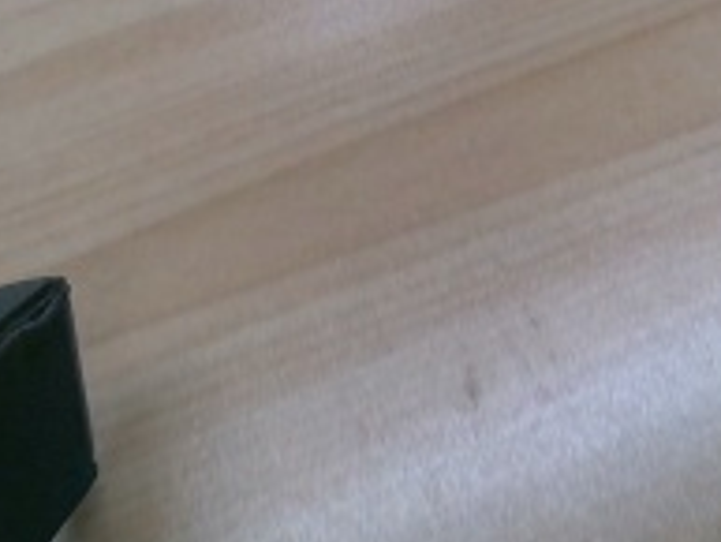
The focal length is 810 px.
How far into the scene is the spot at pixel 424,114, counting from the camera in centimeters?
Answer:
12.0
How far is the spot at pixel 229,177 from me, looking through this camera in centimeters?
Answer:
11.7
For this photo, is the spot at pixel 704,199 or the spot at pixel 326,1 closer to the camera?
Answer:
spot at pixel 704,199
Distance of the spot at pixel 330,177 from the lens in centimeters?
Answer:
11.6
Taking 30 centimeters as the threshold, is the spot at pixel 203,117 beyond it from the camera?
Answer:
Nope.
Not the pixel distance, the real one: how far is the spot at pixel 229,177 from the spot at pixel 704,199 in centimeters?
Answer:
6.6
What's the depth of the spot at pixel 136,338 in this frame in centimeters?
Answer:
10.7
